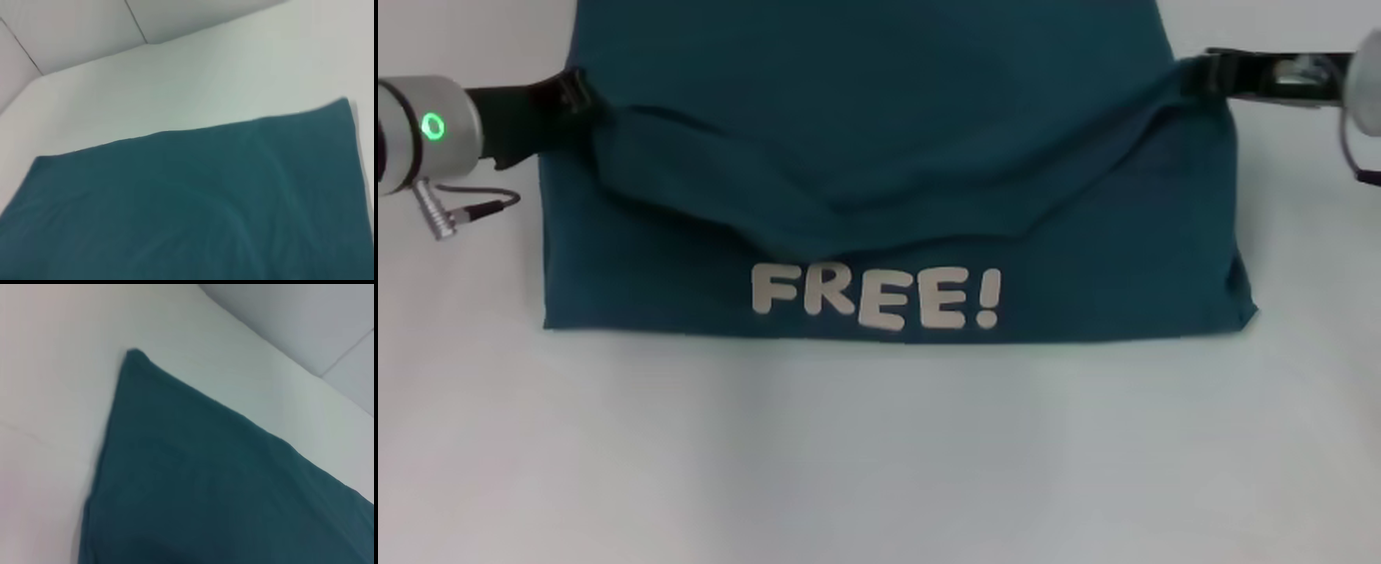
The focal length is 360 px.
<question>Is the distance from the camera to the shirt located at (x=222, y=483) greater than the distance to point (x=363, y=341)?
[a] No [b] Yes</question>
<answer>a</answer>
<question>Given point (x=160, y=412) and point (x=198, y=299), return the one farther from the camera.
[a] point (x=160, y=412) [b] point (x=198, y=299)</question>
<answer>b</answer>
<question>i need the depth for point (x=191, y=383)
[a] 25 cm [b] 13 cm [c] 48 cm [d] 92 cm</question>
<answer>c</answer>
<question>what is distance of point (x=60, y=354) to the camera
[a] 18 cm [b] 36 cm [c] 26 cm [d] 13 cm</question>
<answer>b</answer>
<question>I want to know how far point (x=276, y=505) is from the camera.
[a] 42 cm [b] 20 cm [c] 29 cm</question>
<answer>a</answer>
